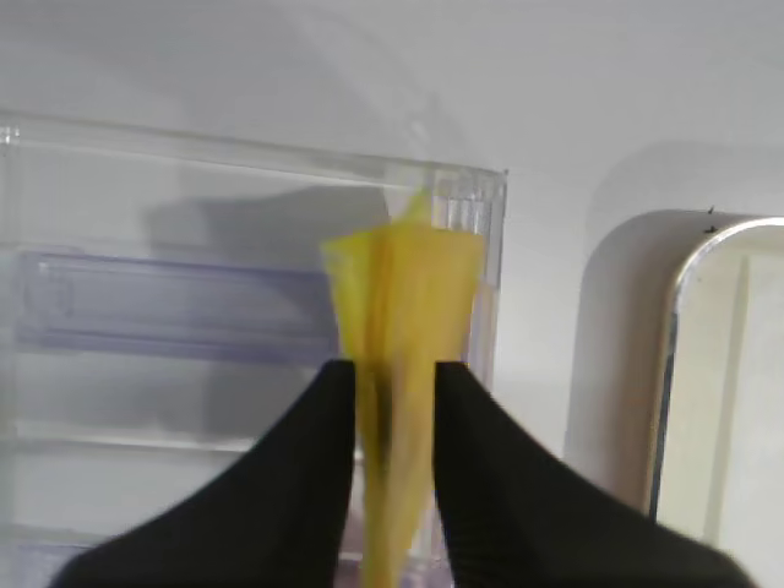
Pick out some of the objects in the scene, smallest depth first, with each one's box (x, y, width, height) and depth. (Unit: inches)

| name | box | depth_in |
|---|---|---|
| white tray | [652, 219, 132, 369] | 8.4 |
| clear plastic container | [0, 111, 506, 477] | 8.5 |

